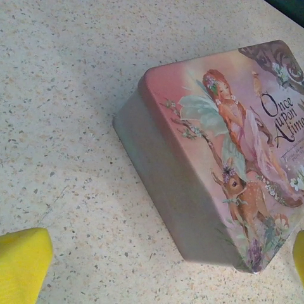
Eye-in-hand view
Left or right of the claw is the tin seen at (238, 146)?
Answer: right
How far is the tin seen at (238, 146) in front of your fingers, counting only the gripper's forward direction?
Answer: approximately 126 mm
